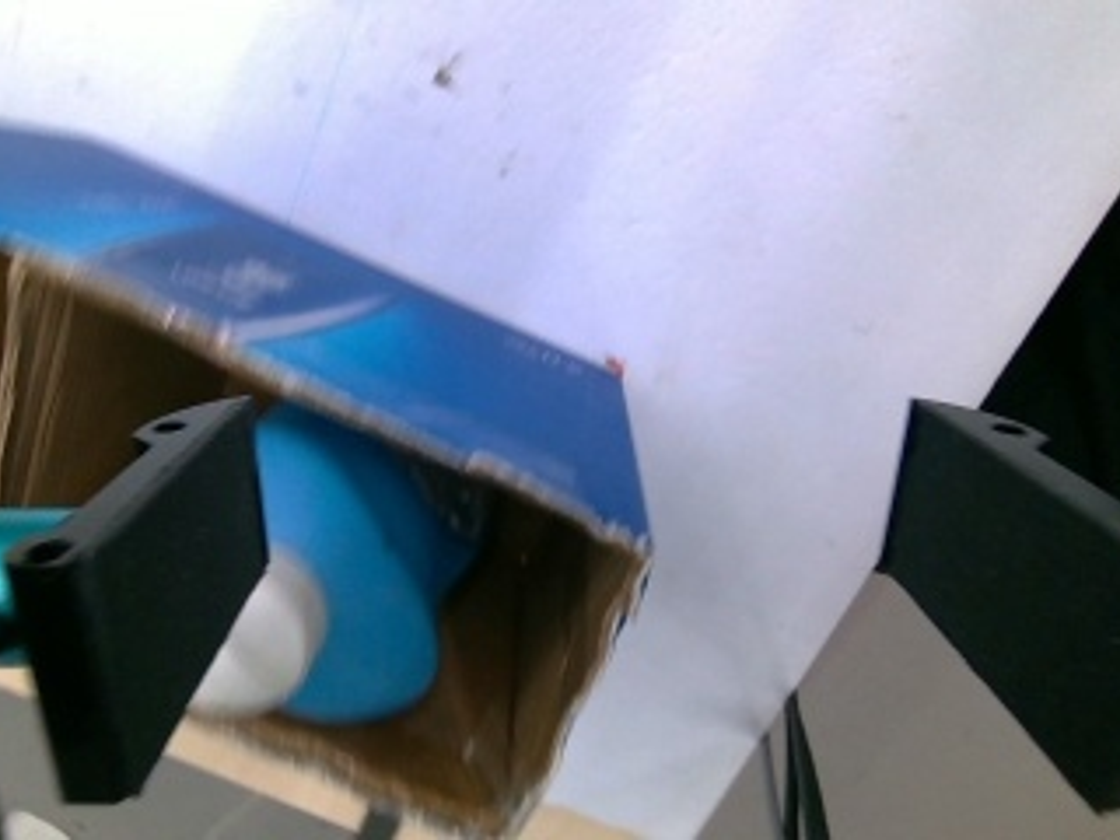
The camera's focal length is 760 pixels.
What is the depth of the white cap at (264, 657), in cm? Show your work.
True span ≈ 3.4 cm
Opposite edges: (235, 714), (308, 575)
Span in the image = √((308 - 235)² + (714 - 575)²) = 157 px
Distance = focal length × true span / span in the image = 760 × 3.4 / 157 = 16.5 cm
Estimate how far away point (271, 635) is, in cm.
15.6
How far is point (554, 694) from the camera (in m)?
0.19
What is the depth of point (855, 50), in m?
0.28
